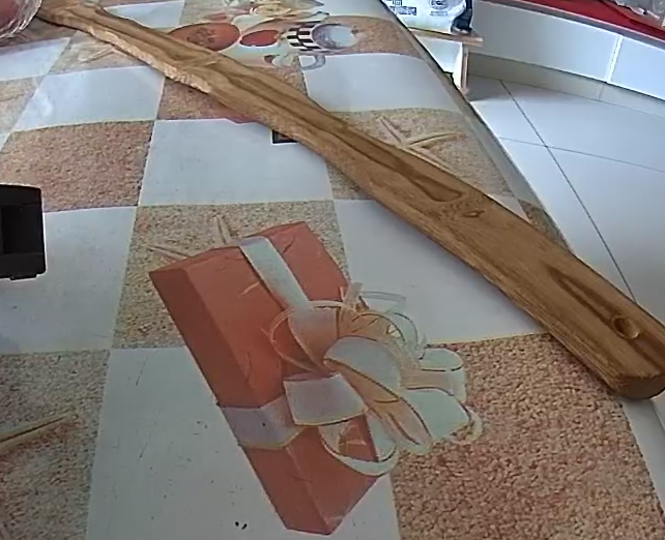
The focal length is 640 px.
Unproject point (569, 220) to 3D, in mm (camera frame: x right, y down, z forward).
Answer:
(495, -123, 1287)

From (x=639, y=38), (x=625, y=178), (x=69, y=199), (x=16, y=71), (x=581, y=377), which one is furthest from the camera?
(x=639, y=38)

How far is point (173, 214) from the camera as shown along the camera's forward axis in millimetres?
199

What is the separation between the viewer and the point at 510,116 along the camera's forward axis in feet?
5.402

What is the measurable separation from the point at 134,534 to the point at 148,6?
1.217ft

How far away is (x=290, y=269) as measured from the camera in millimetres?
181

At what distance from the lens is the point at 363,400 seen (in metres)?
0.145

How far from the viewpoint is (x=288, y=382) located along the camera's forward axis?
0.148 meters

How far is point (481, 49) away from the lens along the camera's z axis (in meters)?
1.788

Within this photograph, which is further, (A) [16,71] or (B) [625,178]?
(B) [625,178]

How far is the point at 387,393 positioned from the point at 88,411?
2.75 inches

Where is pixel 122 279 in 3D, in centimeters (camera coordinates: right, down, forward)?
(-5.8, 0.1, 17.2)

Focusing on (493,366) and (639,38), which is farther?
(639,38)

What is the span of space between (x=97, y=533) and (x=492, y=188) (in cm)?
16.8

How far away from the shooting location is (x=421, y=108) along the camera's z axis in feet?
0.873

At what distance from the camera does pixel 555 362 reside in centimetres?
15.8

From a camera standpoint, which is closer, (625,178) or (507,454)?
(507,454)

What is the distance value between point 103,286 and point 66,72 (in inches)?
7.03

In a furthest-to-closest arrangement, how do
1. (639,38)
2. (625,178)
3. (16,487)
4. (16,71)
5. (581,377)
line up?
(639,38), (625,178), (16,71), (581,377), (16,487)

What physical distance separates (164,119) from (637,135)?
180.9cm

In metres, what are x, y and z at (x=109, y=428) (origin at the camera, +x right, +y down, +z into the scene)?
(-0.050, 0.034, 0.133)

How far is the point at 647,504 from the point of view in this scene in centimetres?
12.6

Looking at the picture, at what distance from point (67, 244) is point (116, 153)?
5.8cm
